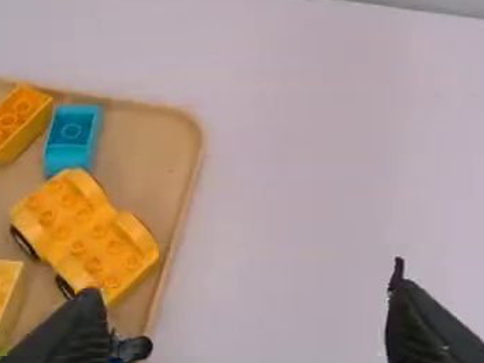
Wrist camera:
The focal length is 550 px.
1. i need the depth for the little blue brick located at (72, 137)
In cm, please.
39.5cm, roughly.
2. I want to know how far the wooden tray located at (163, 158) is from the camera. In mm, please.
The wooden tray located at (163, 158) sits about 411mm away.
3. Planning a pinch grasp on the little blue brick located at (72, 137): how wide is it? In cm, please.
About 3.8cm.
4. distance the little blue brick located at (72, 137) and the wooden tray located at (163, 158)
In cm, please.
The distance is about 6.8cm.
